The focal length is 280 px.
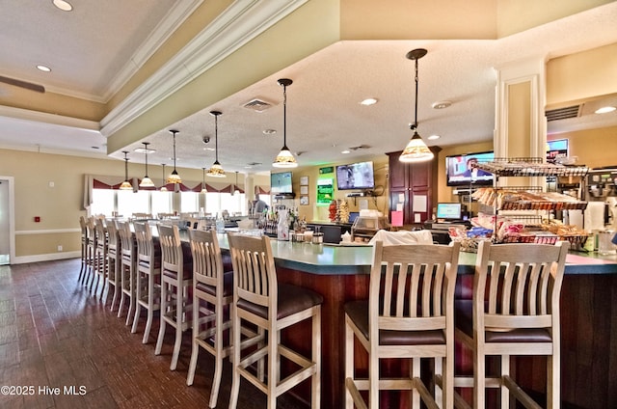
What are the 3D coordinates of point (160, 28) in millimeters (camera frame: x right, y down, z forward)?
(-1762, -2094, 3287)

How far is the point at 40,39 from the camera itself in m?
3.30

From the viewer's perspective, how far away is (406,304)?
5.14 ft

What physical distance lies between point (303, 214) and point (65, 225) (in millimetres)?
6123

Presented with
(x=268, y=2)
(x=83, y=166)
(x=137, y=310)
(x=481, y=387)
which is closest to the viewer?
(x=481, y=387)

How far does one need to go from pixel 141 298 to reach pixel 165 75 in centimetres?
267

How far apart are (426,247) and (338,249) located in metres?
0.94

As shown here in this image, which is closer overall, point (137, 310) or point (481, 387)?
point (481, 387)

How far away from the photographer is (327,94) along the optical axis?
2717 millimetres

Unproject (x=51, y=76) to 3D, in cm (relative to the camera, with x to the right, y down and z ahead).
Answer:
(-392, -195, 421)

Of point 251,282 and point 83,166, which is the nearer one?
point 251,282

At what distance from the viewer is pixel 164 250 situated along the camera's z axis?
2.57 m

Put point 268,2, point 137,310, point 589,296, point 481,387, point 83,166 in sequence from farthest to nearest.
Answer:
1. point 83,166
2. point 137,310
3. point 268,2
4. point 589,296
5. point 481,387

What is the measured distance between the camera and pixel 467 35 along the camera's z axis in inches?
73.3

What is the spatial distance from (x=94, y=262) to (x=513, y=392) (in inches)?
214

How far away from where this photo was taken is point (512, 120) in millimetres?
2193

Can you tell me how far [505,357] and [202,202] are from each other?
9.39m

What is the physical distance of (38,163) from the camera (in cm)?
666

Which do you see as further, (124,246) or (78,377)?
(124,246)

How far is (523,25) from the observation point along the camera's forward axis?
1804mm

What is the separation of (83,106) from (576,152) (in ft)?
25.3

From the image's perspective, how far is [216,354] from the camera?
1923 millimetres

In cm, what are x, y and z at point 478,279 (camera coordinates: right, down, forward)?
(80, 35, 129)
